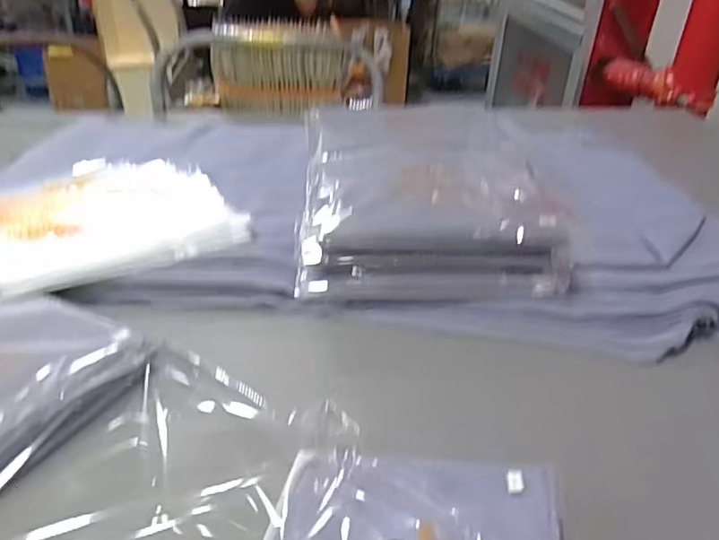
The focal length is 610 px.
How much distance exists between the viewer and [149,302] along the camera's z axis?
70.5 centimetres

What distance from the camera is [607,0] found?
1.651 meters

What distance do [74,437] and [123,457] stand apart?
4.7 centimetres

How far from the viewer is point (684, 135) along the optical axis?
161.4 cm

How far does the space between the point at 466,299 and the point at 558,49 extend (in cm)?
145.3

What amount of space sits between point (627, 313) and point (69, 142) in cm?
89.3

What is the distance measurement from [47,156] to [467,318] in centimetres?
71.0

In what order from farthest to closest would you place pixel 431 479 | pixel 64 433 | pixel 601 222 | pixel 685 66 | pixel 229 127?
pixel 685 66 → pixel 229 127 → pixel 601 222 → pixel 64 433 → pixel 431 479

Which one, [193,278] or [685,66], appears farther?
[685,66]

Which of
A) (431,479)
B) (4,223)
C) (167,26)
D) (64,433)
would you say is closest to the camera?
(431,479)

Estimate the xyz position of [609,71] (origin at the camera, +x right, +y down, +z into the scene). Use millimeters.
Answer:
(698, -555, 1716)

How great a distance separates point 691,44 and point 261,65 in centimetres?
109.5

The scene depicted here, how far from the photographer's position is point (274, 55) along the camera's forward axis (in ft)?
4.274

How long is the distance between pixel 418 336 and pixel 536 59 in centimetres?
160.1

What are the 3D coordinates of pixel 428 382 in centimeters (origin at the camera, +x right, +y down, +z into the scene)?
(8.4, 13.6, 73.9)

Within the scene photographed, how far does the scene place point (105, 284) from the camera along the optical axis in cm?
71.1

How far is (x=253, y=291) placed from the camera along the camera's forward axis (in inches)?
28.96

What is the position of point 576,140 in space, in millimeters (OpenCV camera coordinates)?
(446, -265, 1257)

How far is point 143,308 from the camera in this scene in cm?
69.9

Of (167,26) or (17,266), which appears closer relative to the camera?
(17,266)

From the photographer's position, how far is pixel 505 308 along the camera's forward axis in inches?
28.55

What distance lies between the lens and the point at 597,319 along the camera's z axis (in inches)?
27.75

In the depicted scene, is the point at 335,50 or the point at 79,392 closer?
the point at 79,392
